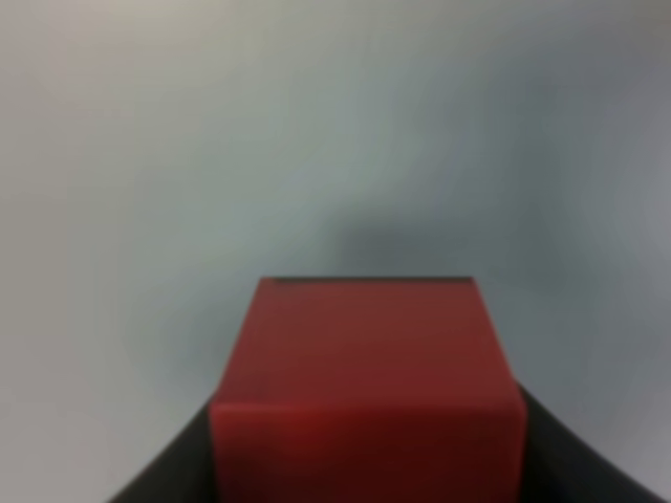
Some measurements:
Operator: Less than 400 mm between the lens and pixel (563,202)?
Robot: yes
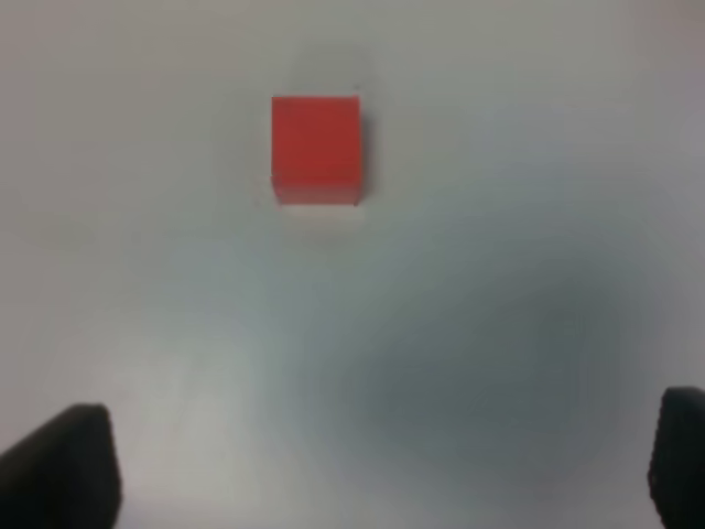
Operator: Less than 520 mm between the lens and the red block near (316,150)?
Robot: yes
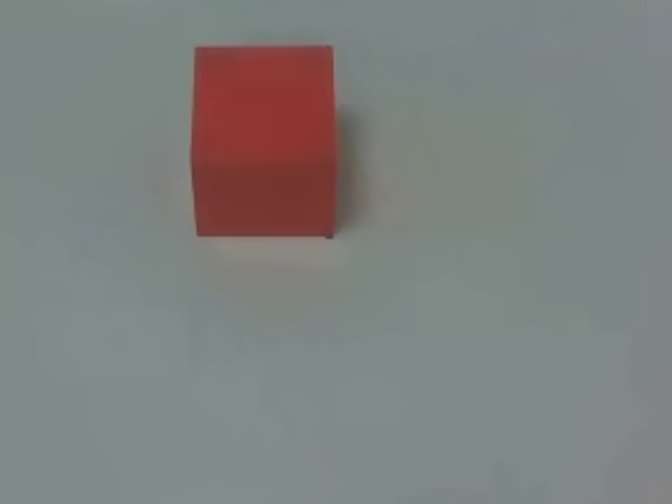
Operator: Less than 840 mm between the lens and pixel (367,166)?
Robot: yes
